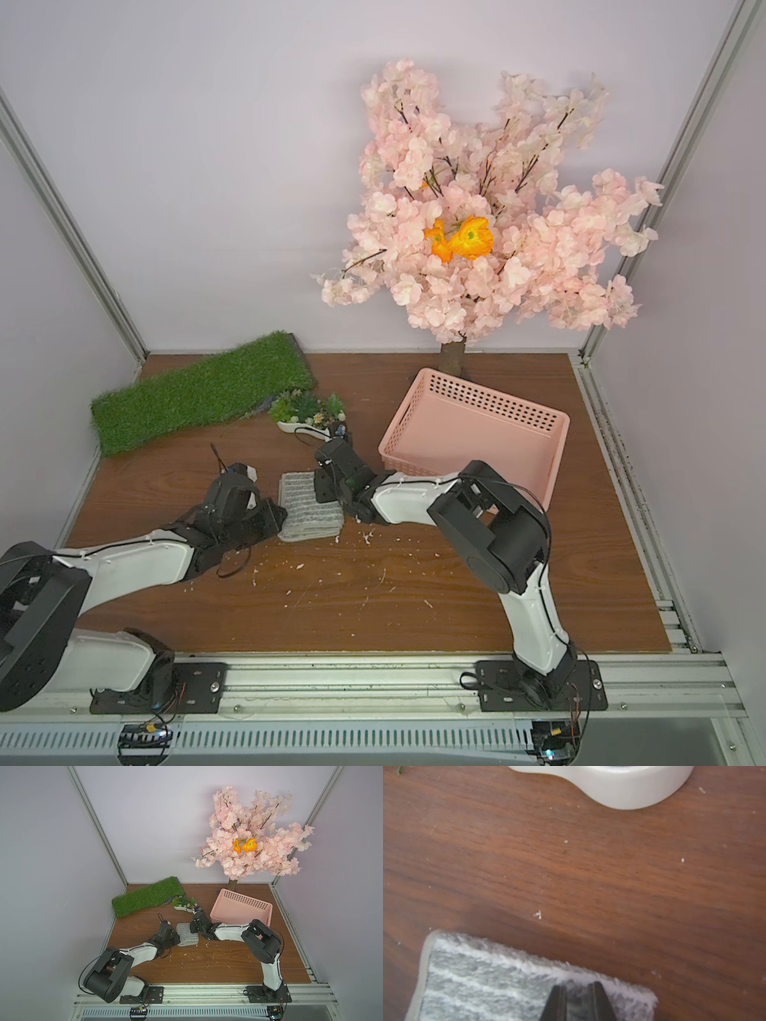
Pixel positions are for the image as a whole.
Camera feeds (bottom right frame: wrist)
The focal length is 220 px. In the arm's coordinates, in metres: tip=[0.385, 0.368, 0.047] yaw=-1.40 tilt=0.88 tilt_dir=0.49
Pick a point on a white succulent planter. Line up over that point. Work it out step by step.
White succulent planter: pixel (603, 773)
Where the gripper would land: (571, 994)
Offset right in the picture ≈ 0.024 m
Offset up in the picture ≈ 0.095 m
Picture right, in the arm's axes = (cos(yaw), sin(yaw)) = (cos(-1.40), sin(-1.40)) = (0.170, -0.985)
Picture up, in the arm's axes = (-sin(yaw), cos(yaw)) = (0.985, 0.170)
Move = offset right × picture right + offset up × picture up = 0.024 × (0.170, -0.985) + 0.095 × (0.985, 0.170) = (0.098, -0.007) m
Goal = tip + move = (0.385, 0.368) + (0.098, -0.007) = (0.483, 0.361) m
Length of the move = √(0.098² + (-0.007)²) = 0.098 m
Lined up already (within 0.02 m)? 0.098 ≥ 0.02, so no
